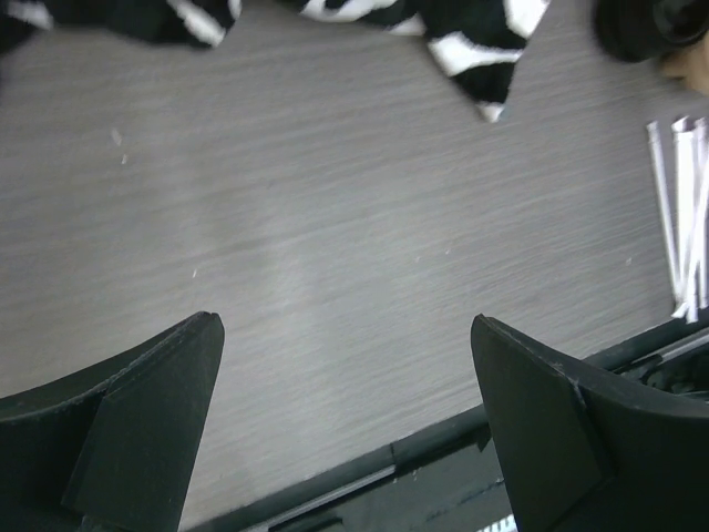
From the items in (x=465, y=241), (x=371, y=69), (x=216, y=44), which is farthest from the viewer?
(x=465, y=241)

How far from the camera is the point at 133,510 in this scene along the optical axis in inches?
3.51

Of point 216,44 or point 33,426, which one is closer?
point 33,426

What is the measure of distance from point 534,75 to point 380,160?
0.195 meters

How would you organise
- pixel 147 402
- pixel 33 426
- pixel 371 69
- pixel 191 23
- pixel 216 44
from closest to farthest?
pixel 33 426 < pixel 147 402 < pixel 191 23 < pixel 216 44 < pixel 371 69

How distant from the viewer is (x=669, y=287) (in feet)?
1.798

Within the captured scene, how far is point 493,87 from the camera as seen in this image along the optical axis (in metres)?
0.402

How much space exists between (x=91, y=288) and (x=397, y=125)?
11.53 inches

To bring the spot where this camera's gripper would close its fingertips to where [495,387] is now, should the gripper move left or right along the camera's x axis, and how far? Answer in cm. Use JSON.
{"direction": "right", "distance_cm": 4.4}

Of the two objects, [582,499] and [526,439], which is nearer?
[582,499]

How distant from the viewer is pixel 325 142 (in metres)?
0.382

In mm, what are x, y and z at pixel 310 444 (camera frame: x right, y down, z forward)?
(-42, 167, 410)

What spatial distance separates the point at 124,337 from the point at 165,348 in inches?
11.01

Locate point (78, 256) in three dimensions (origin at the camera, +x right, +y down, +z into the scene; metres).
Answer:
(-0.212, -0.009, 0.329)

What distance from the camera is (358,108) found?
38.9 centimetres

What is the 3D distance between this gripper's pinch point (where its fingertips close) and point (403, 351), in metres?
0.294

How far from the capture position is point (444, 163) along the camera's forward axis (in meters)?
0.423

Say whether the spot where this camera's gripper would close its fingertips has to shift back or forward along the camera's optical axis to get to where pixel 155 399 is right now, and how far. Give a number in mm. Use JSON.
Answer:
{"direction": "back", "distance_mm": 50}

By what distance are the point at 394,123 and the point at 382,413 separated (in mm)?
280

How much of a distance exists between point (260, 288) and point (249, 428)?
12.7cm

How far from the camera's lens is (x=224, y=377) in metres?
0.376

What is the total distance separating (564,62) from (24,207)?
0.515 meters

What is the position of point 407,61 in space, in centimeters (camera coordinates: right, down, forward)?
(4.7, -19.0, 39.9)

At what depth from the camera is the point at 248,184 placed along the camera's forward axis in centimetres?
36.5

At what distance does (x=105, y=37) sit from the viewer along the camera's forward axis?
12.55 inches

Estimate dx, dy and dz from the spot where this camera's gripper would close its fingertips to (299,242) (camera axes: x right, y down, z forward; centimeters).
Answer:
(-4.6, -4.1, 23.5)

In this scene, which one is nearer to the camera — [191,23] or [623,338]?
[191,23]
